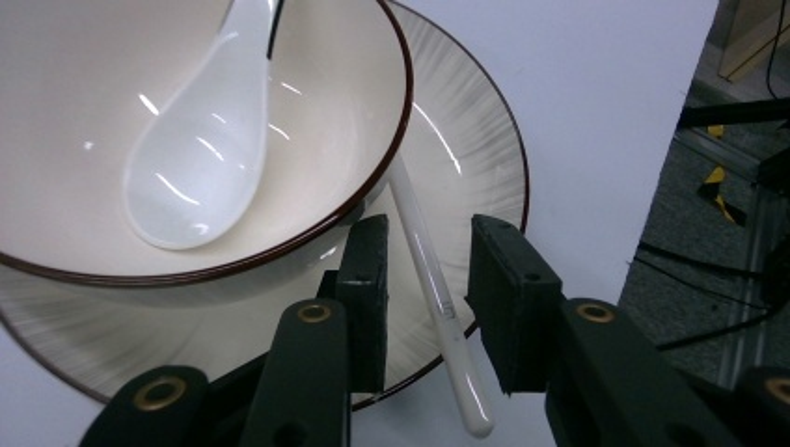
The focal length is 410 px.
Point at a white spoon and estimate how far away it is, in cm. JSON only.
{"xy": [200, 159], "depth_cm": 13.5}
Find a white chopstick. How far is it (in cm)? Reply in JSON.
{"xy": [433, 308], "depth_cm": 10.4}
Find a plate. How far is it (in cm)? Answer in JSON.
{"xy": [466, 140], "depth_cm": 17.0}
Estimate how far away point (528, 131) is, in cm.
19.5
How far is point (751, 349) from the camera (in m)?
0.93
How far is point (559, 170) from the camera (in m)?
0.19
